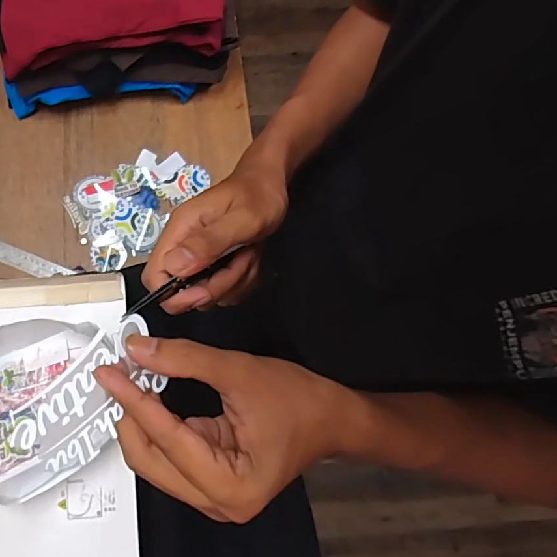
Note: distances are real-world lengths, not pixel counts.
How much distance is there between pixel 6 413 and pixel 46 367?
0.061 meters

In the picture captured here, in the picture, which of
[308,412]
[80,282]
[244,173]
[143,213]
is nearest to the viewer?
[308,412]

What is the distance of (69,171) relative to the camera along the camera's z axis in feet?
2.303

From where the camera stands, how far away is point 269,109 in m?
1.635

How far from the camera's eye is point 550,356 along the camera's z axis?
11.29 inches

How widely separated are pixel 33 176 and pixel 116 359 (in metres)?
0.561

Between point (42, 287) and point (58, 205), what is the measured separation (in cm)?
22.4

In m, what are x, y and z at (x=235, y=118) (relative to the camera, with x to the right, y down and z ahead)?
(-0.074, -0.261, 0.769)

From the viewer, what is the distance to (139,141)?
28.98 inches

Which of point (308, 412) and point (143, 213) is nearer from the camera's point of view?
point (308, 412)

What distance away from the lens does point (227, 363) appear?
26.0cm

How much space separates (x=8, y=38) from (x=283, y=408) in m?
0.627

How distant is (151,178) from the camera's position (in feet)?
2.383

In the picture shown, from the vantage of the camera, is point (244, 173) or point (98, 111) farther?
point (98, 111)

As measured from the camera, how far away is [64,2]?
0.615 metres

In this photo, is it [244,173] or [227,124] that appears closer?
[244,173]

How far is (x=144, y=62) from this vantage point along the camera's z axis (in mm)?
668

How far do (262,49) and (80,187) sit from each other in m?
1.197

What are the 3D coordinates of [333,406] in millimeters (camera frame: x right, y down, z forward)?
(26, 69, 287)

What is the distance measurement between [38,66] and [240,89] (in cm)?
31.9

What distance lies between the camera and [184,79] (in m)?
0.708

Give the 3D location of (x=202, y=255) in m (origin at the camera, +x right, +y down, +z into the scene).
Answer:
(-0.048, -0.015, 0.288)

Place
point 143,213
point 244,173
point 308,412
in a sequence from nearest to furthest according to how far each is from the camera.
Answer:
1. point 308,412
2. point 244,173
3. point 143,213
